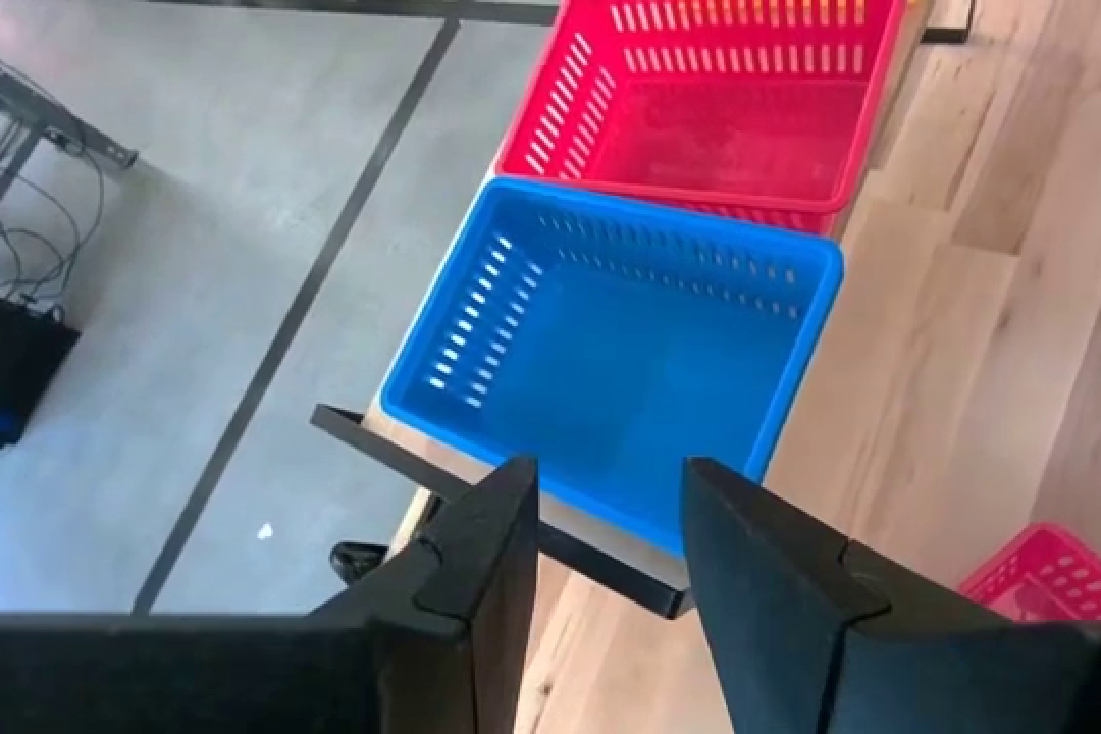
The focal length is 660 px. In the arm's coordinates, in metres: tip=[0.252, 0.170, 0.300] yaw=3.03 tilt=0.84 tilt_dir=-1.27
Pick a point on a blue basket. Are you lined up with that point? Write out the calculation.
Blue basket: at (608, 357)
Going straight down, the gripper lands at: (812, 605)
Error right in the image ≈ -0.062 m
Error up in the image ≈ 0.105 m
Image right, in the arm's axes = (cos(yaw), sin(yaw)) = (cos(3.03), sin(3.03)) = (-0.994, 0.111)
Image up, in the arm's axes = (-sin(yaw), cos(yaw)) = (-0.111, -0.994)
Move = error right × image right + error up × image up = -0.062 × (-0.994, 0.111) + 0.105 × (-0.111, -0.994) = (0.050, -0.111) m
New position = tip + move = (0.252, 0.170) + (0.050, -0.111) = (0.302, 0.059) m
Length of the move = √(0.050² + (-0.111)²) = 0.122 m
Lined up (within 0.02 m)? 0.122 ≥ 0.02, so no
